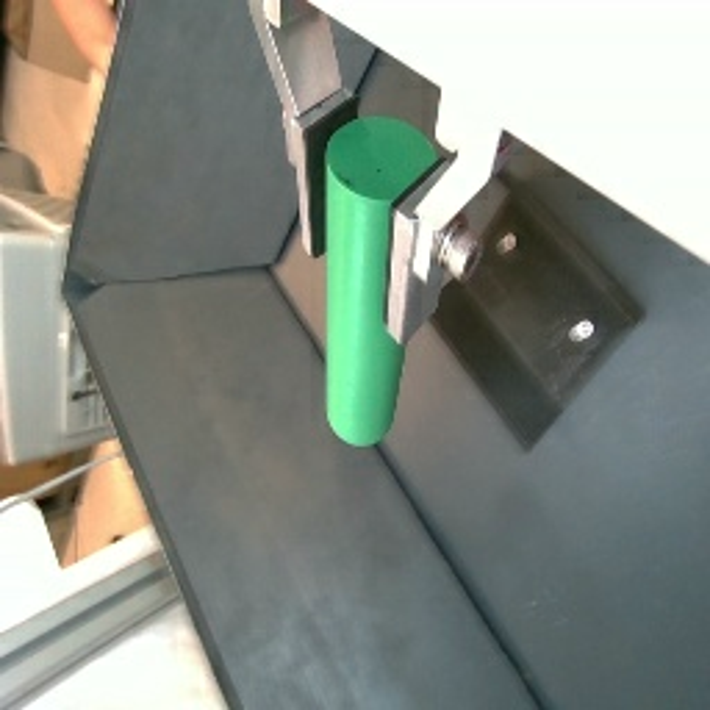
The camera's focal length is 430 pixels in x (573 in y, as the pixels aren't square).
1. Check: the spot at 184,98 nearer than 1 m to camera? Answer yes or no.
yes
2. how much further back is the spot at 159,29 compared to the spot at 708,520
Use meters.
0.105
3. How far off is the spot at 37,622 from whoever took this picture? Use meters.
0.365
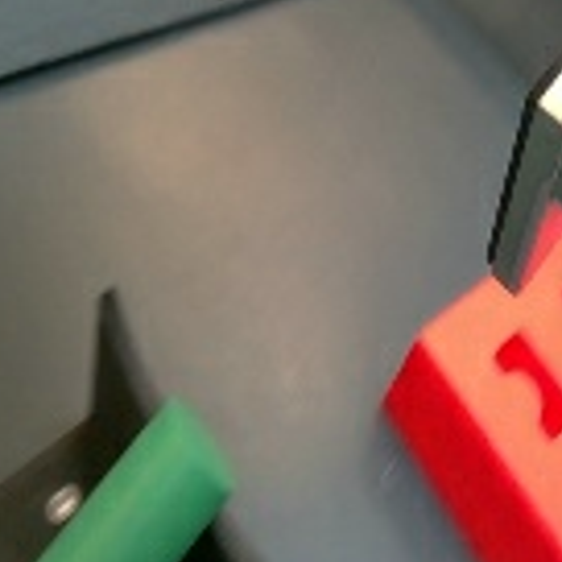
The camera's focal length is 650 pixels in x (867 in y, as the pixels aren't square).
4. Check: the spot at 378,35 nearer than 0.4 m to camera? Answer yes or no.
no
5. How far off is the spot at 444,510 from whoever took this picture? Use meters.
0.327
